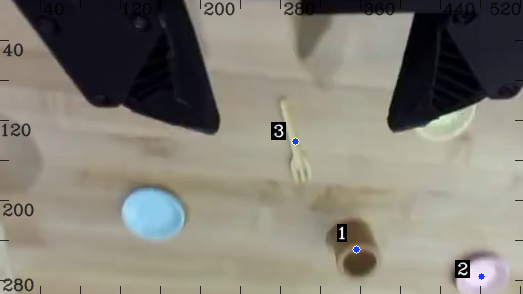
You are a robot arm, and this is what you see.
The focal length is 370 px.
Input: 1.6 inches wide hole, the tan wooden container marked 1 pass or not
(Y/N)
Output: N
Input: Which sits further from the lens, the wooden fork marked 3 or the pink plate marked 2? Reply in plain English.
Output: Farther: the pink plate
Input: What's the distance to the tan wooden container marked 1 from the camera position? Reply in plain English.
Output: Looks like 18.4 inches.
